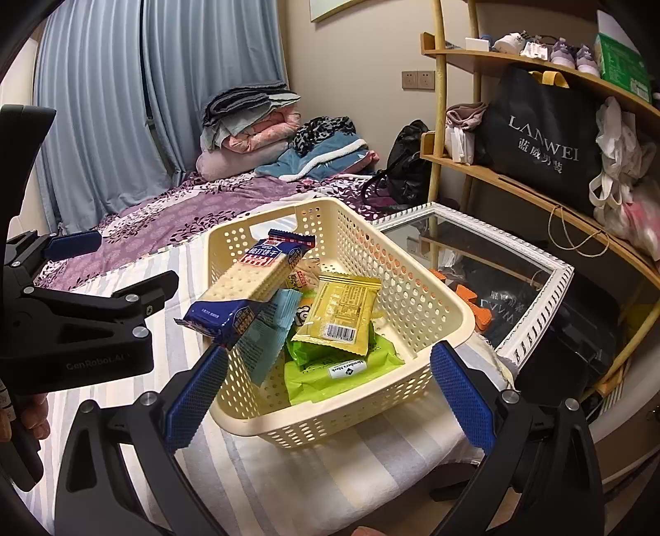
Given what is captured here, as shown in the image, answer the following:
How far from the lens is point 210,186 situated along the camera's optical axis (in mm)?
1218

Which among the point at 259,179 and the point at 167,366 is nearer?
the point at 167,366

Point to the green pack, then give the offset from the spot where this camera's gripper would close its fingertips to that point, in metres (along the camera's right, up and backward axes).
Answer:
(342, 371), offset (0.008, -0.030, -0.032)

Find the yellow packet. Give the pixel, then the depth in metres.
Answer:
(342,313), 0.187 metres

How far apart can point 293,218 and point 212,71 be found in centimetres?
170.9

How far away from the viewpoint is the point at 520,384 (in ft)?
0.722

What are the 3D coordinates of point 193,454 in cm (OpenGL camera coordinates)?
(-13.1, -17.7, -17.1)

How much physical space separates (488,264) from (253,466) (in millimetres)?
463

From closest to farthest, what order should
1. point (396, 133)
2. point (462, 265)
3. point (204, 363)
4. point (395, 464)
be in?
point (204, 363), point (395, 464), point (462, 265), point (396, 133)

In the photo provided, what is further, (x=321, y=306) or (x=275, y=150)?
(x=275, y=150)

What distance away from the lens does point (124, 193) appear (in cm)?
116.8

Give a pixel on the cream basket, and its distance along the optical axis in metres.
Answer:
[433, 288], 0.203 metres

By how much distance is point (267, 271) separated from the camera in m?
0.186

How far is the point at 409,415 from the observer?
0.202 metres

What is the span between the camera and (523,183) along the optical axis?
43.9cm

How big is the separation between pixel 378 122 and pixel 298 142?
1.368 feet

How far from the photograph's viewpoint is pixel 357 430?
0.198 meters

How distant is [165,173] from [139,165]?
7.84 inches

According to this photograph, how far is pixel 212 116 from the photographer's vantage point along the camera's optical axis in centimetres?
106.1

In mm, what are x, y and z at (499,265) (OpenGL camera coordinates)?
(314, 11, -390)
